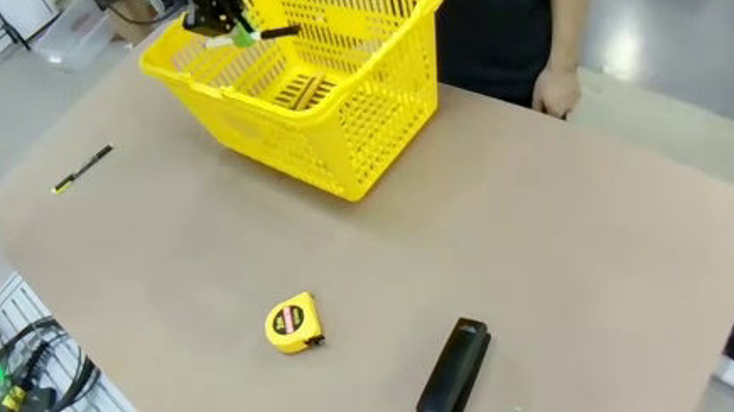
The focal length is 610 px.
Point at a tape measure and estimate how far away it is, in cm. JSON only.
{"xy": [294, 328], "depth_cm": 65.9}
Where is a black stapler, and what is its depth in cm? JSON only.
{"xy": [444, 399], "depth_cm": 54.1}
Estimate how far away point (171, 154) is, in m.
0.956
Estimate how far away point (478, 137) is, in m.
0.760
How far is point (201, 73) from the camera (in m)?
0.850
